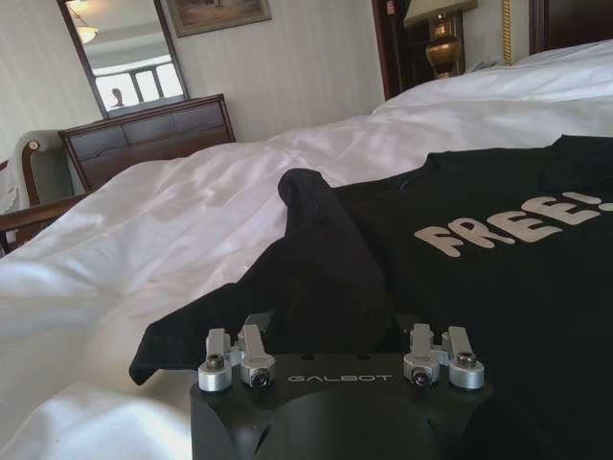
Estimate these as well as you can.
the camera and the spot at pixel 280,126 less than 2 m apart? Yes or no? no
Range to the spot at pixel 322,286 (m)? Roughly 0.249 m from the viewpoint.
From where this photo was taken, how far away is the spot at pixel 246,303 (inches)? Its depth is about 9.4 in.
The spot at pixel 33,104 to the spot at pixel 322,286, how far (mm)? Somewhere around 3532 mm.
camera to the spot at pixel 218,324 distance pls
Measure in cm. It's about 22.0 cm away.
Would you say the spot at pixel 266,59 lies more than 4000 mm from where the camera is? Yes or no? no
